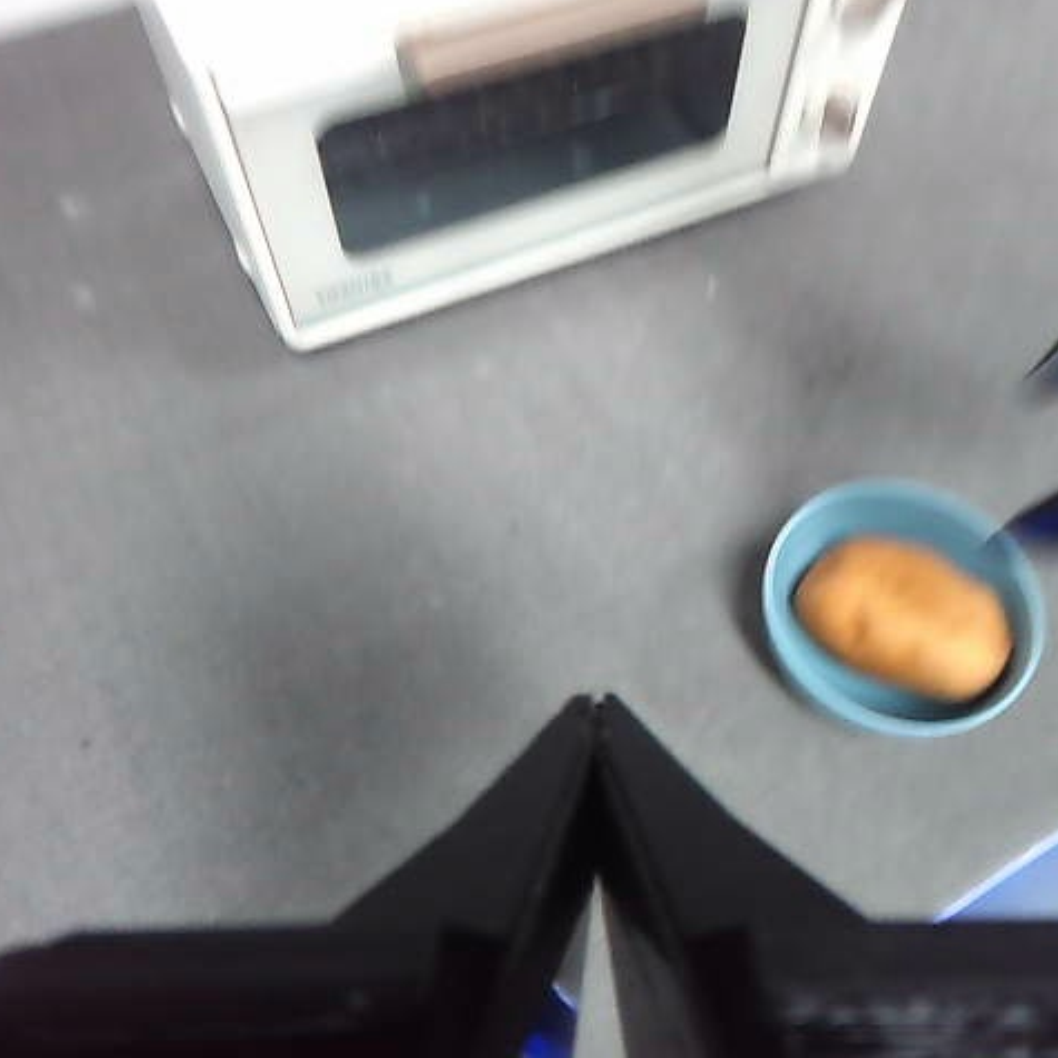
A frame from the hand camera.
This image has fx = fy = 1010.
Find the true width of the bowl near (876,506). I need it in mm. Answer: 121 millimeters
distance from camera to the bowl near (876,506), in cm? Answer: 48.2 centimeters
